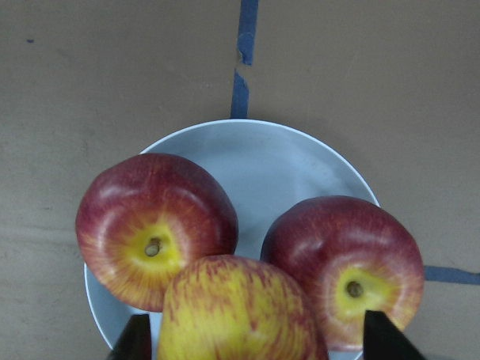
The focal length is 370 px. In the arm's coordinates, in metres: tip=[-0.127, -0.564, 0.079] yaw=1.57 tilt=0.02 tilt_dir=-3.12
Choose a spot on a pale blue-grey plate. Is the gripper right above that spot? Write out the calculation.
Pale blue-grey plate: at (275, 159)
Where the gripper would land: (246, 267)
Gap right in the image: about 0.018 m
Gap up in the image: about 0.070 m
Image right, in the arm's axes = (cos(yaw), sin(yaw)) = (cos(1.57), sin(1.57)) = (0.001, 1.000)
Image up, in the arm's axes = (-sin(yaw), cos(yaw)) = (-1.000, 0.001)
Move = gap right * image right + gap up * image up = 0.018 * (0.001, 1.000) + 0.070 * (-1.000, 0.001) = (-0.070, 0.018) m
New position = tip + move = (-0.127, -0.564) + (-0.070, 0.018) = (-0.197, -0.546) m
Distance to move = sqrt((-0.070)^2 + 0.018^2) = 0.072 m
Lined up (within 0.02 m)? 0.072 >= 0.02, so no
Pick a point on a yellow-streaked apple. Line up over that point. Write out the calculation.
Yellow-streaked apple: at (242, 324)
Where the gripper would land: (246, 267)
Gap right in the image: about -0.006 m
Gap up in the image: about 0.020 m (measured in the arm's xy plane; from this camera angle, the point appears below the landing spot)
Image right, in the arm's axes = (cos(yaw), sin(yaw)) = (cos(1.57), sin(1.57)) = (0.001, 1.000)
Image up, in the arm's axes = (-sin(yaw), cos(yaw)) = (-1.000, 0.001)
Move = gap right * image right + gap up * image up = -0.006 * (0.001, 1.000) + 0.020 * (-1.000, 0.001) = (-0.020, -0.006) m
New position = tip + move = (-0.127, -0.564) + (-0.020, -0.006) = (-0.147, -0.570) m
Distance to move = sqrt((-0.020)^2 + (-0.006)^2) = 0.021 m
Already lined up (within 0.02 m)? 0.021 >= 0.02, so no
